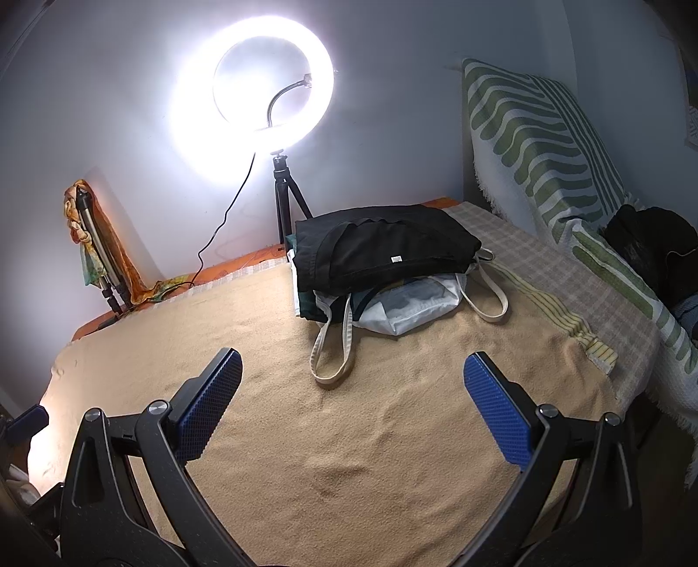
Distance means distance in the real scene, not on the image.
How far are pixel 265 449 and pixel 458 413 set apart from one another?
0.653 feet

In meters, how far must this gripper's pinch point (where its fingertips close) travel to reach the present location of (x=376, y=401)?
0.16

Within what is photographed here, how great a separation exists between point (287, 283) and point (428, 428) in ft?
1.14

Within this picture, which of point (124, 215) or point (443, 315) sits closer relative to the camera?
point (443, 315)

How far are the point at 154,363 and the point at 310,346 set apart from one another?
293mm

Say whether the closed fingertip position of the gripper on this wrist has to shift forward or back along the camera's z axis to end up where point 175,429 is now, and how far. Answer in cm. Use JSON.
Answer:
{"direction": "back", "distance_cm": 6.9}

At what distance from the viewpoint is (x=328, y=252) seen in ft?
1.11

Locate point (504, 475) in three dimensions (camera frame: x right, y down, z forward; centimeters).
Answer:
(14.2, 17.5, 16.3)

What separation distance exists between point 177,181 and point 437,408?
61.4cm

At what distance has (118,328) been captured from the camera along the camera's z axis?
458mm

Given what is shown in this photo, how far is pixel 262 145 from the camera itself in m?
0.43

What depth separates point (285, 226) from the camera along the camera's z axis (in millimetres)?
531

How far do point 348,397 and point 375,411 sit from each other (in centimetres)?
3.5

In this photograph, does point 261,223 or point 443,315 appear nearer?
point 443,315

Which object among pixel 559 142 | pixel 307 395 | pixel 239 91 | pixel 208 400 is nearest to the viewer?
pixel 208 400

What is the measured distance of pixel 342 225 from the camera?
38.4 cm

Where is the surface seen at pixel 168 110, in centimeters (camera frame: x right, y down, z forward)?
(-35.7, -34.2, 37.6)

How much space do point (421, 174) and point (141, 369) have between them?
2.539 ft

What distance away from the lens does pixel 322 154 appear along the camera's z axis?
0.54 meters

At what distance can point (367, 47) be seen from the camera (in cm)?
43.0

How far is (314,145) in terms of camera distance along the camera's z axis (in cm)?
52.4

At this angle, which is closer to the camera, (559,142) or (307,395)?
(307,395)

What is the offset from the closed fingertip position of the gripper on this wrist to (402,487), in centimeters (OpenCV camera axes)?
(4.8, 14.3, 5.2)

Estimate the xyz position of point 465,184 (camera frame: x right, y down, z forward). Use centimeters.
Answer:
(35.8, -28.6, 72.0)

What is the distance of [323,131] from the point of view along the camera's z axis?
0.51 meters

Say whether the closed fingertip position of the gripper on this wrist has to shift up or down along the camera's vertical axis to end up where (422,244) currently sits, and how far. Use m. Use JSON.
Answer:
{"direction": "up", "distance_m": 0.087}

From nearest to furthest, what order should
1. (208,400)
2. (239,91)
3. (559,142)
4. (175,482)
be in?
(175,482), (208,400), (239,91), (559,142)
